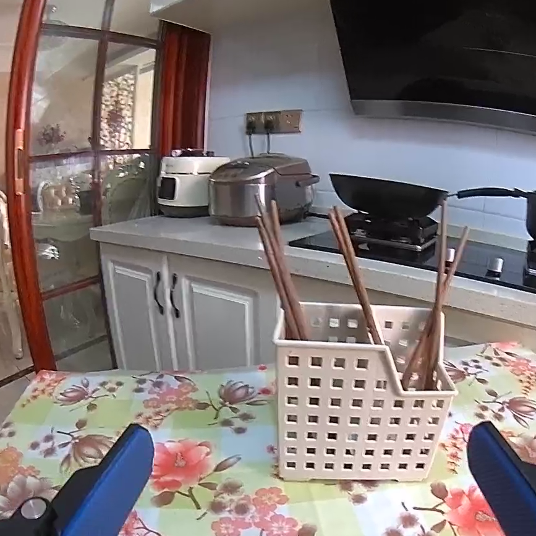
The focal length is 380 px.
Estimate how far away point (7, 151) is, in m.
0.858
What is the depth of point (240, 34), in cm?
125.1
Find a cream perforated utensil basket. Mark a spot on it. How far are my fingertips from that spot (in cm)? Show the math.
Where the fingertips would meet: at (310, 420), depth ≈ 13.1 cm
Cream perforated utensil basket: at (348, 420), depth ≈ 30.2 cm
Forward = object depth - fingertip depth = 30.2 - 13.1 = 17.1 cm
Right of the fingertips ≈ 3.0 cm
Down from the fingertips ≈ 4.6 cm
Distance = √(forward² + right² + down²) = √(17.1² + 3.0² + 4.6²) = 18.0 cm
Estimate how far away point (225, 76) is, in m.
1.354
